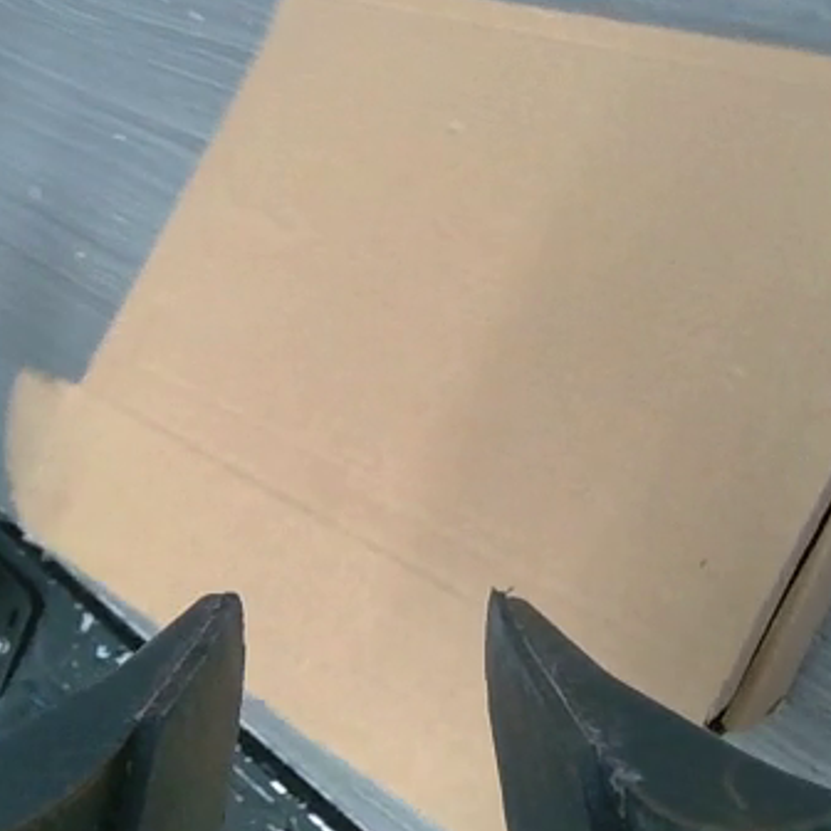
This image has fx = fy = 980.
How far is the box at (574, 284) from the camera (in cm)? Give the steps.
Real size: about 24.0 cm
Opposite edges: (280, 711), (741, 43)
Size in the image = sqrt((741 - 280)^2 + (711 - 43)^2) = 812 px
Distance = focal length * real size / size in the image = 980 * 24.0 / 812 = 29.0 cm
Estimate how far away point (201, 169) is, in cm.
36.6
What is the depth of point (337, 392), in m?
0.32
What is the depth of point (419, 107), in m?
0.34
